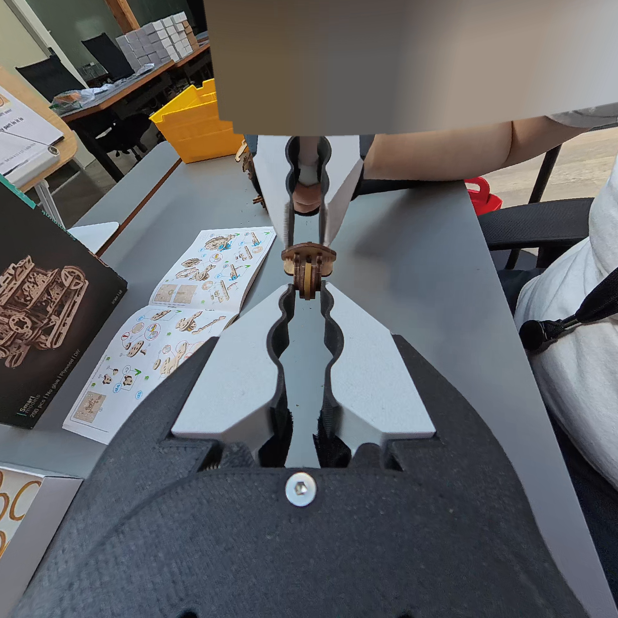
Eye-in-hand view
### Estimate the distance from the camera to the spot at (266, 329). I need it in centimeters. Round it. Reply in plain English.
It's roughly 10 centimeters from the lens.

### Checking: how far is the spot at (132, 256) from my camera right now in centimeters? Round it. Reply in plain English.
About 43 centimeters from the camera.

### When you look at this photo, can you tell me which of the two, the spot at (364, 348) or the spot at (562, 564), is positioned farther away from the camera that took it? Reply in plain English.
The spot at (562, 564) is further away.

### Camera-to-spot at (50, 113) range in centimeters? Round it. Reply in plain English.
It's roughly 41 centimeters from the lens.

